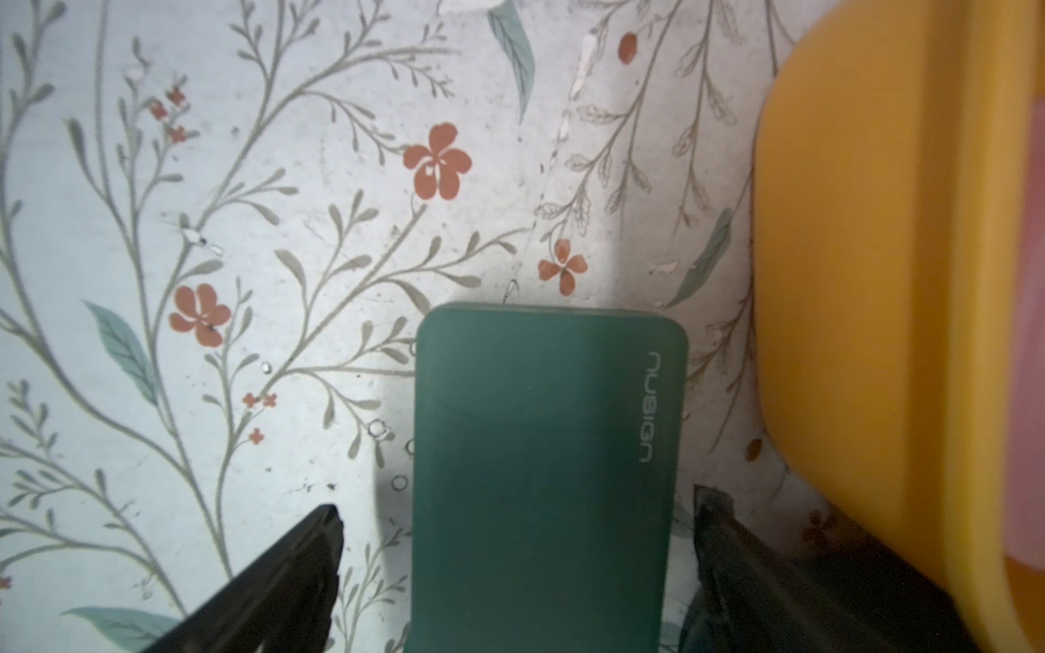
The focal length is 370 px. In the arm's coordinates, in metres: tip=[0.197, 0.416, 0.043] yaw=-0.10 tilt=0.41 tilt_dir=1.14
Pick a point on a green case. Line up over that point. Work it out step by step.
Green case: pixel (549, 413)
Going straight down, the gripper lands at: (520, 528)
Offset right in the picture ≈ 0.007 m
Offset up in the picture ≈ 0.030 m
Picture right, in the arm's axes = (cos(yaw), sin(yaw)) = (cos(-0.10), sin(-0.10)) = (0.995, -0.100)
Picture up, in the arm's axes = (-sin(yaw), cos(yaw)) = (0.100, 0.995)
Move = offset right × picture right + offset up × picture up = 0.007 × (0.995, -0.100) + 0.030 × (0.100, 0.995) = (0.010, 0.029) m
New position = tip + move = (0.197, 0.416) + (0.010, 0.029) = (0.207, 0.445) m
Distance to move = √(0.010² + 0.029²) = 0.031 m
Lined up before moving (within 0.02 m)? 0.031 ≥ 0.02, so no
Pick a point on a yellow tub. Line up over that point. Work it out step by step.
Yellow tub: pixel (890, 148)
Going straight down, the gripper lands at: (520, 528)
Offset right in the picture ≈ 0.069 m
Offset up in the picture ≈ 0.084 m
Picture right, in the arm's axes = (cos(yaw), sin(yaw)) = (cos(-0.10), sin(-0.10)) = (0.995, -0.100)
Picture up, in the arm's axes = (-sin(yaw), cos(yaw)) = (0.100, 0.995)
Move = offset right × picture right + offset up × picture up = 0.069 × (0.995, -0.100) + 0.084 × (0.100, 0.995) = (0.077, 0.077) m
New position = tip + move = (0.197, 0.416) + (0.077, 0.077) = (0.274, 0.493) m
Distance to move = √(0.077² + 0.077²) = 0.109 m
Lined up before moving (within 0.02 m)? 0.109 ≥ 0.02, so no
